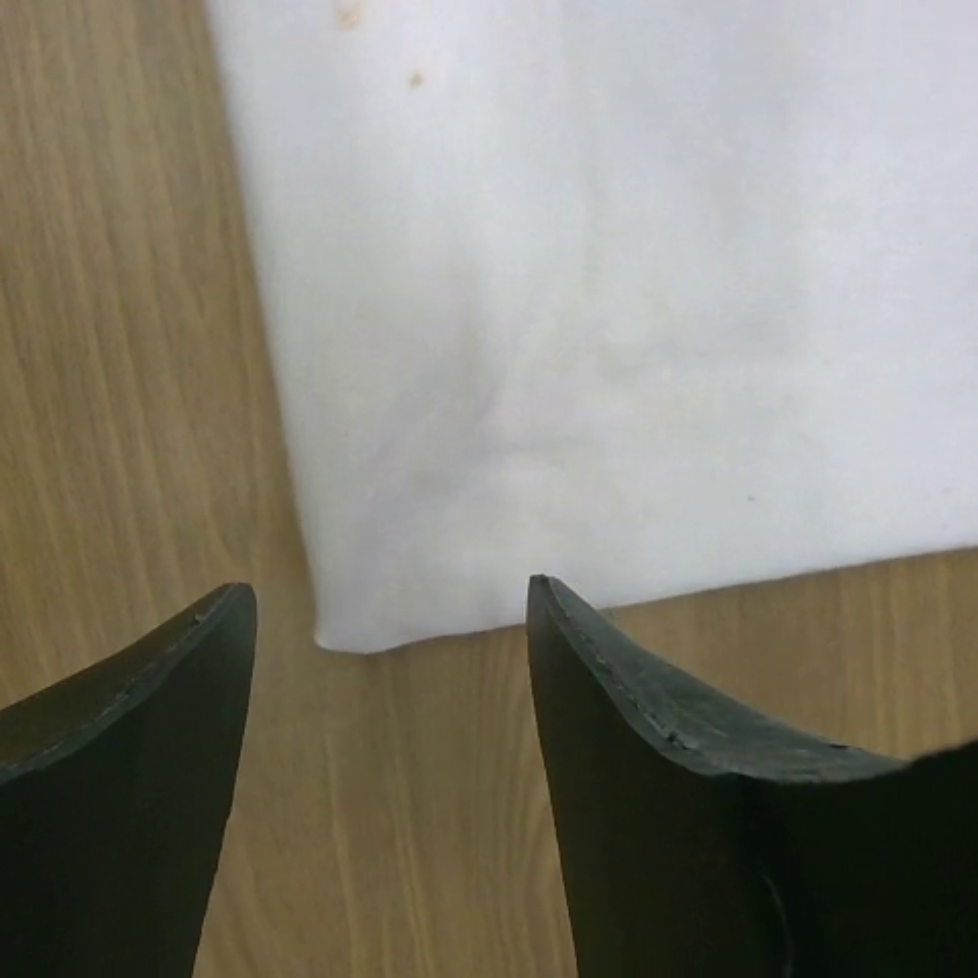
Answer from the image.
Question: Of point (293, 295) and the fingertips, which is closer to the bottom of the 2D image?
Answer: The fingertips.

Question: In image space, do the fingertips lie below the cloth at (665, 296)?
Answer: Yes.

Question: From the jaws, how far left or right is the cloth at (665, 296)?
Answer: Right 6.8 cm.

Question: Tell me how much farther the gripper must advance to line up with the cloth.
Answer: 8.6 cm.

